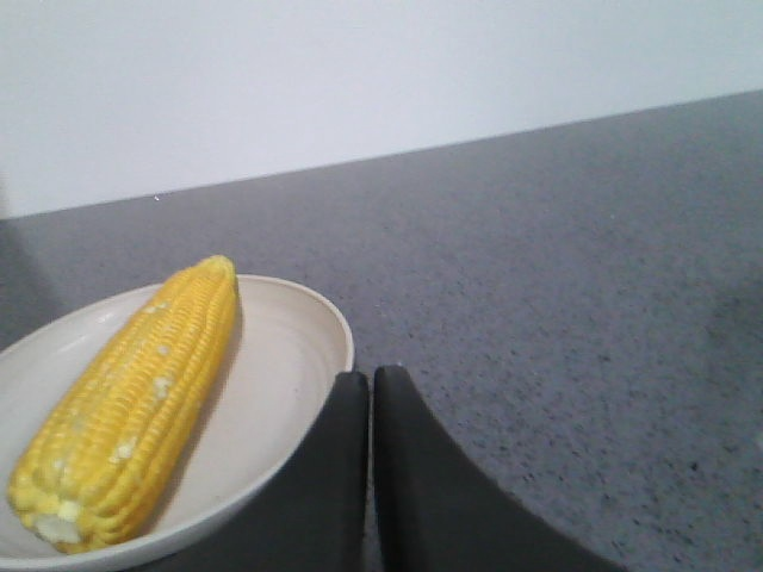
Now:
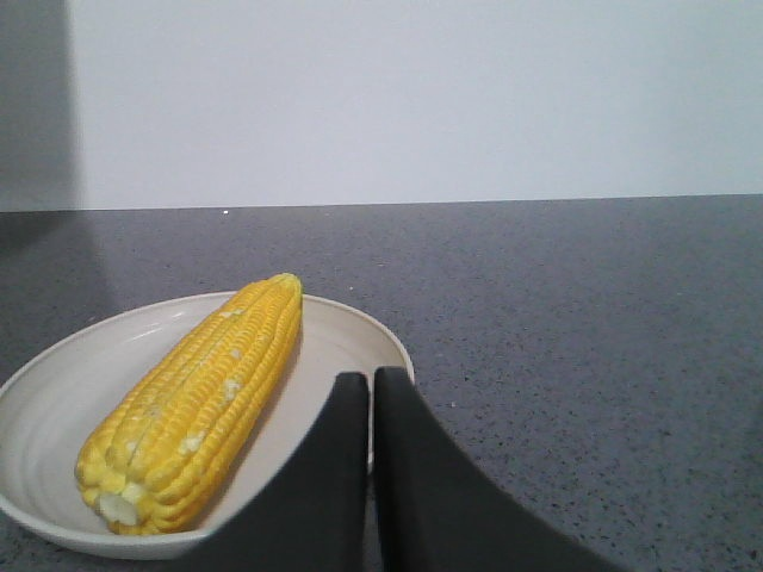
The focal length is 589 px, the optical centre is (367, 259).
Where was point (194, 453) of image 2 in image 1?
[129, 459]
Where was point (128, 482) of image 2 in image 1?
[61, 500]
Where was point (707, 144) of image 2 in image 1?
[631, 61]
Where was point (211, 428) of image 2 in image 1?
[144, 431]
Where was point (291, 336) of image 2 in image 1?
[227, 321]
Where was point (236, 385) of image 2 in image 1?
[167, 382]
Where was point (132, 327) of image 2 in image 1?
[60, 337]
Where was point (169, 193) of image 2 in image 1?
[95, 188]
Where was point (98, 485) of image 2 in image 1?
[33, 509]
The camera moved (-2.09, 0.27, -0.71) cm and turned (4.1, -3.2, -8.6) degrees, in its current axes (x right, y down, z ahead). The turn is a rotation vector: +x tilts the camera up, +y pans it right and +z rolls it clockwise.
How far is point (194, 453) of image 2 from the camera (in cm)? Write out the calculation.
In image 1: (129, 459)
Lens distortion: small
Without the rotation = (129, 459) rotated by (-4.1, 3.2, 8.6) degrees = (131, 466)
Disparity in x = 131 - 194 = -63 px
Pixels from centre = 131 - 367 = -236 px
Depth = (focal length * move right - pixels from centre * move ahead) / disparity = (589 * (-2.09) - (-236) * (-0.71)) / (-63) = (-1231.01 - 167.56) / (-63) = -1398.57 / (-63) = 22.2 cm
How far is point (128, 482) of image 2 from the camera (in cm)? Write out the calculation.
In image 1: (61, 500)
Lens distortion: small
Without the rotation = (61, 500) rotated by (-4.1, 3.2, 8.6) degrees = (58, 496)
Disparity in x = 58 - 128 = -70 px
Pixels from centre = 58 - 367 = -309 px
Depth = (focal length * move right - pixels from centre * move ahead) / disparity = (589 * (-2.09) - (-309) * (-0.71)) / (-70) = (-1231.01 - 219.39) / (-70) = -1450.4 / (-70) = 20.7 cm
